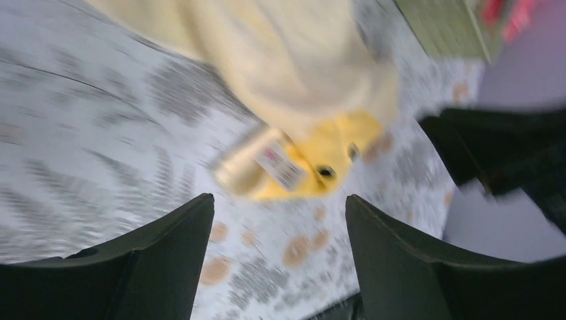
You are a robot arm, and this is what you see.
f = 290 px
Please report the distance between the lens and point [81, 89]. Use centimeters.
Approximately 17.2 cm.

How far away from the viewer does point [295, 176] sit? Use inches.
Its depth is about 10.8 in.

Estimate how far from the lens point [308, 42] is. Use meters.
Somewhere near 0.280 m.

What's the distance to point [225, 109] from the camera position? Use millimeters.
The camera is 238 mm from point [225, 109].

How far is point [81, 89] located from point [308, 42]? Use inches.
About 7.7 in apart.

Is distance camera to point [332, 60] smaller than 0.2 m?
no

